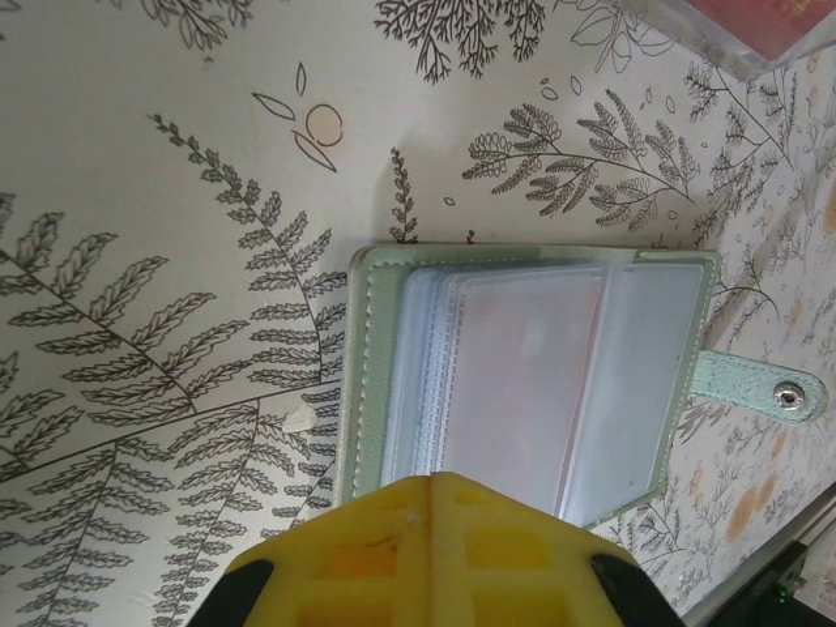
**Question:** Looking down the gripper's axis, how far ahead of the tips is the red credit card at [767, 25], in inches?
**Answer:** 4.1

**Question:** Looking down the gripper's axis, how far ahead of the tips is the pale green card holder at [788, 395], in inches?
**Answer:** 3.8

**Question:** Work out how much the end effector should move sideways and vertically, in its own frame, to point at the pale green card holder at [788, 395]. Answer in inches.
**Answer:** right 5.6 and down 1.7

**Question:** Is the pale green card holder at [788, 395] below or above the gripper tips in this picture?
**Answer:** above

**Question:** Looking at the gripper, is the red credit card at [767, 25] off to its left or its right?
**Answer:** right

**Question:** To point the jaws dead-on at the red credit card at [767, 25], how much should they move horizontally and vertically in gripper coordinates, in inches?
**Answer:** right 4.0 and up 3.3

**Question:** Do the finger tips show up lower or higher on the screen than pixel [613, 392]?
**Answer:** lower

